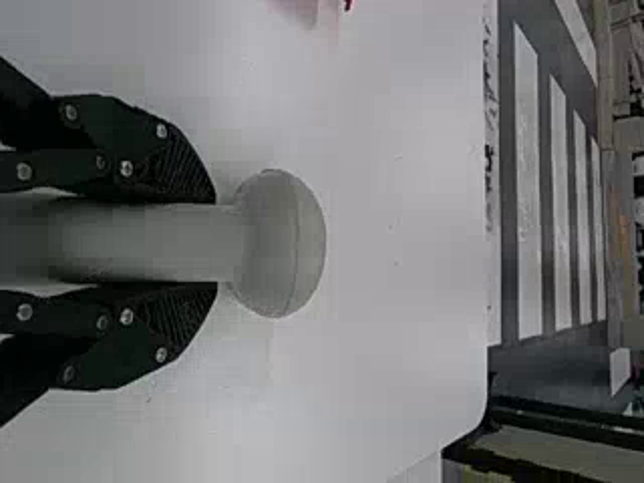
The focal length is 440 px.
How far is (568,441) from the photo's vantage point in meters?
2.123

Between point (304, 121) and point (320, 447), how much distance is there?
0.222m

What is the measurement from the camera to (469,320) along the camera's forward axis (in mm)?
475

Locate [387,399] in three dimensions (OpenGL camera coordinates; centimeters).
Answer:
(5.4, -13.0, -35.6)

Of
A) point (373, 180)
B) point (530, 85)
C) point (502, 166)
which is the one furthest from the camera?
point (530, 85)

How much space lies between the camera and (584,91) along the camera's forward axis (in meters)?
4.800

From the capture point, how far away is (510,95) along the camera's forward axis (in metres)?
2.876

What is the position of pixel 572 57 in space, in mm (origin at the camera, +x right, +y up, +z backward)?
(2670, 1968, -4441)

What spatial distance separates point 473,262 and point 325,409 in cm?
26.9

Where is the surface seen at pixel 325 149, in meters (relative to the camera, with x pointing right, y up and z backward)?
(0.003, 0.066, -0.313)

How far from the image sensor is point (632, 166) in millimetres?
6922

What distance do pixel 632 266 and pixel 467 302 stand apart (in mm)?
7647

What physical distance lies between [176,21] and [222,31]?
0.093 feet

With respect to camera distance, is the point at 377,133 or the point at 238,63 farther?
the point at 377,133

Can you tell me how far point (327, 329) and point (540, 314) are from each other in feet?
10.918

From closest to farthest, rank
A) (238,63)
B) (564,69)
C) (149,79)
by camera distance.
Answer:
(149,79) < (238,63) < (564,69)

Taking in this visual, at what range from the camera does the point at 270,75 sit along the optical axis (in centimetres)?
27.9

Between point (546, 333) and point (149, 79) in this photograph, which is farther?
point (546, 333)

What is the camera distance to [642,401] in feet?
24.118

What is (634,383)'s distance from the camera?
6.992 metres

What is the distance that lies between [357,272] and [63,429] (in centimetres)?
20.2

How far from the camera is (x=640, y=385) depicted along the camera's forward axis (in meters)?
7.116

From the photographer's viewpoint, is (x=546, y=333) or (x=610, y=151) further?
(x=610, y=151)
